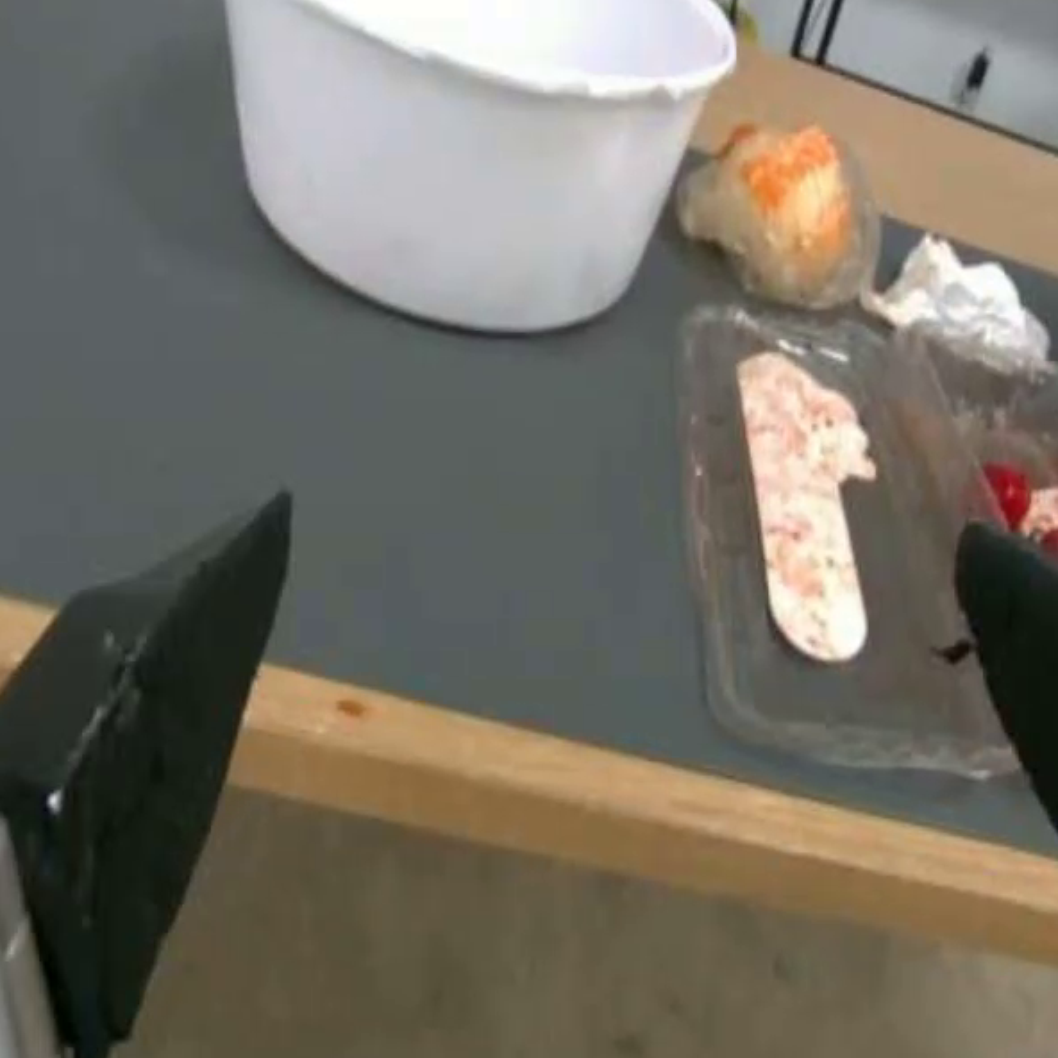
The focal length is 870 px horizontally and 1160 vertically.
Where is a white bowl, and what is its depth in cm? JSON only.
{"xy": [474, 84], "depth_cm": 29.3}
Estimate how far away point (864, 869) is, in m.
0.25
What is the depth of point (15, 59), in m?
0.40
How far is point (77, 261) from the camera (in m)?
0.32
